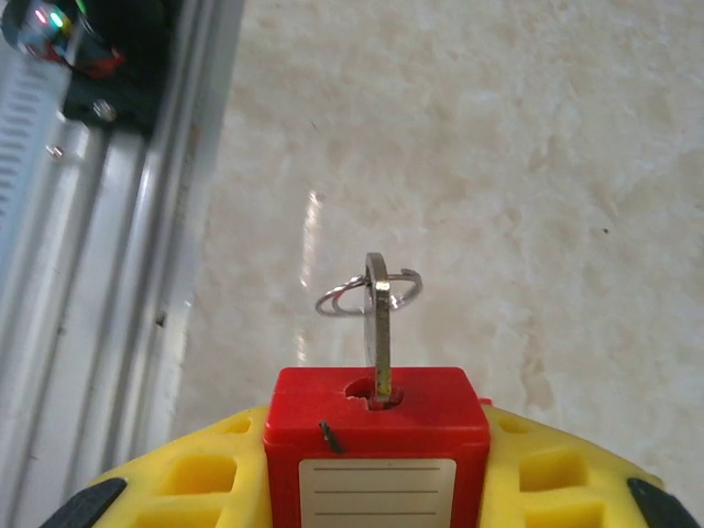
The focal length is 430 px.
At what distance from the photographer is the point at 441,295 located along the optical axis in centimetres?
35.5

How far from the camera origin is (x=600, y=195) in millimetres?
408

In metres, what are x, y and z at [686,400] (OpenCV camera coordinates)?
(0.286, 0.113, 0.365)

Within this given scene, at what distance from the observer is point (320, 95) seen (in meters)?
0.386

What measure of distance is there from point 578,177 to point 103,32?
429 millimetres

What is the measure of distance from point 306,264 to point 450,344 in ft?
0.430

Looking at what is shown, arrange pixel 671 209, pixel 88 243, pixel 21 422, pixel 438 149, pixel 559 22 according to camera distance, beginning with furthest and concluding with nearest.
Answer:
pixel 559 22 > pixel 671 209 > pixel 438 149 > pixel 88 243 > pixel 21 422

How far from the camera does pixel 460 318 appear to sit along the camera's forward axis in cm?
35.2

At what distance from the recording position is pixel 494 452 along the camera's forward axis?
7.0 centimetres

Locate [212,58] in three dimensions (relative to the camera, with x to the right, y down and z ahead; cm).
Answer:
(-12.5, -18.8, 38.4)

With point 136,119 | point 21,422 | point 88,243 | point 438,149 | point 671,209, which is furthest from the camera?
point 671,209

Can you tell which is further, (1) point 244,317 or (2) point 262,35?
(2) point 262,35

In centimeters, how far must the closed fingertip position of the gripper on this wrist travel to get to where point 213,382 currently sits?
24.2

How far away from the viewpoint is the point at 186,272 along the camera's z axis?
0.327 m

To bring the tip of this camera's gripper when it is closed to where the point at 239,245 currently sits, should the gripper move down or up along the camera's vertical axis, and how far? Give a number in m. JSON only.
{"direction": "up", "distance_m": 0.053}

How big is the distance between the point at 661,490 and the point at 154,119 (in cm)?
38.9

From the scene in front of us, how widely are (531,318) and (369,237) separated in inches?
6.02

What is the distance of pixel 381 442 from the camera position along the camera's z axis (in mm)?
71

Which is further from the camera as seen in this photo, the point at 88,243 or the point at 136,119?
the point at 136,119

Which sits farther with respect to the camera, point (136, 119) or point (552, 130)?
point (552, 130)

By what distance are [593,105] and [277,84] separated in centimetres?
31.6

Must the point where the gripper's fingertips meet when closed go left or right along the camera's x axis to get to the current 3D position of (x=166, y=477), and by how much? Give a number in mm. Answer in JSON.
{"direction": "left", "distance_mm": 28}

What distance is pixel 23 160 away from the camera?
0.328 metres

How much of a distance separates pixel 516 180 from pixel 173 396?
338 mm

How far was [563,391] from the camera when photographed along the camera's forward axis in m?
0.350

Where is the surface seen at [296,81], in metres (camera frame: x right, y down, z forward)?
(-0.050, -0.167, 0.386)

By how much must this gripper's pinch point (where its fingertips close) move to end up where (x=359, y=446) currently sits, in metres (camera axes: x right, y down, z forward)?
(0.001, -0.006, -0.022)
